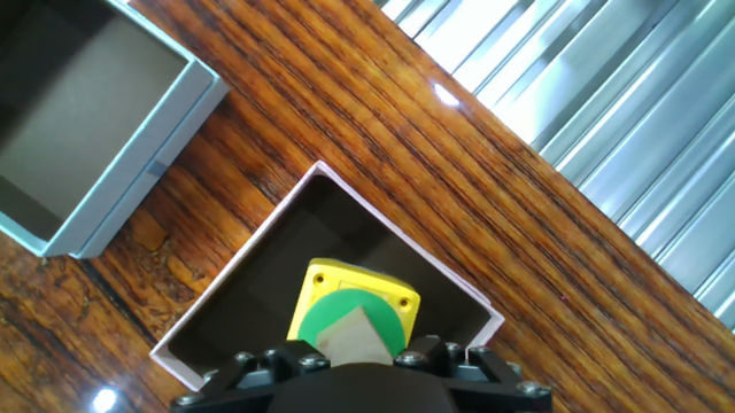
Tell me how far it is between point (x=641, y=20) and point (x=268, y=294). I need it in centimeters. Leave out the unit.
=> 34.1
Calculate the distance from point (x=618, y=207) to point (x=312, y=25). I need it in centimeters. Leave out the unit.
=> 26.1
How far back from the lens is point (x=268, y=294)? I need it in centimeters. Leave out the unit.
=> 36.4
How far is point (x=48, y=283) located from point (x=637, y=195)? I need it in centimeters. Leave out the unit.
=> 42.9
